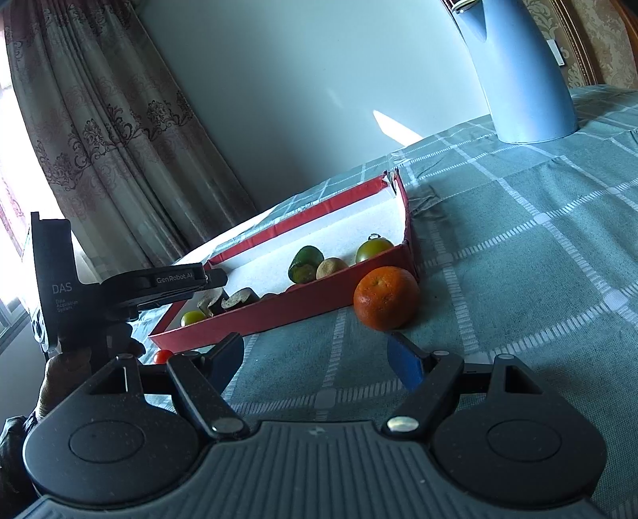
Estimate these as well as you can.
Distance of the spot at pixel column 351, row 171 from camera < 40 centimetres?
no

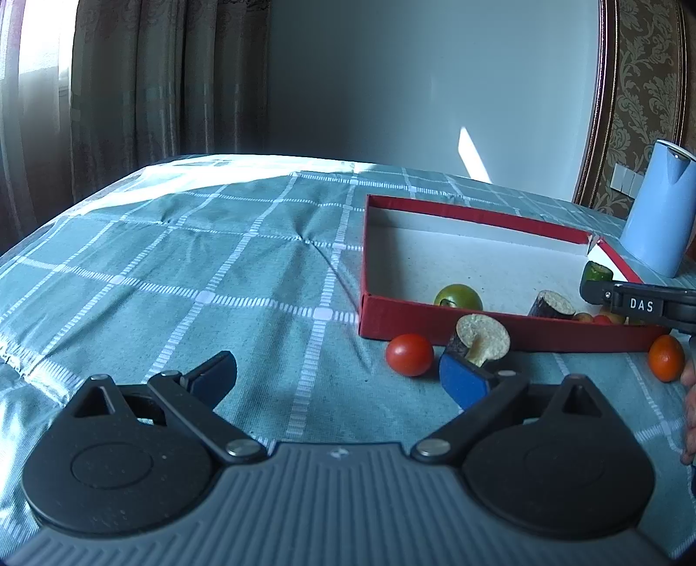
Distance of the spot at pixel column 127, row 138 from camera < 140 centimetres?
yes

